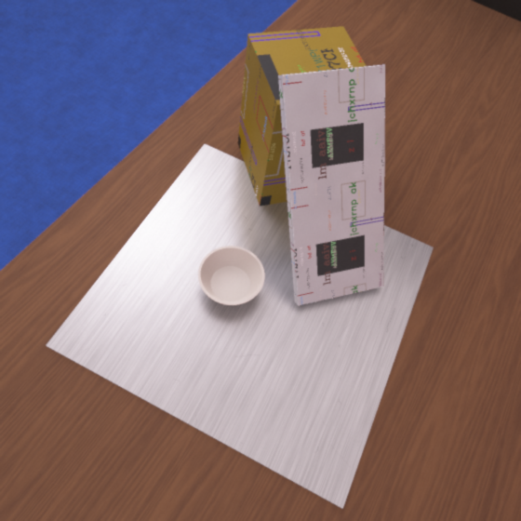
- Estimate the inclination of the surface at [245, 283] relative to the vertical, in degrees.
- 87 deg
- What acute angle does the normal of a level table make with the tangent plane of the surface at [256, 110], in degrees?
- 0 deg
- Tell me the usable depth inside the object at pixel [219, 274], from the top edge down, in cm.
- 2.0 centimeters
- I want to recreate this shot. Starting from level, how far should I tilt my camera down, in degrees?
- 60 deg
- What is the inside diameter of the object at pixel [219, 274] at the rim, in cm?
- 6.2 centimeters
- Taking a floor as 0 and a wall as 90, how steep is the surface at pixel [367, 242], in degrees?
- 50 deg
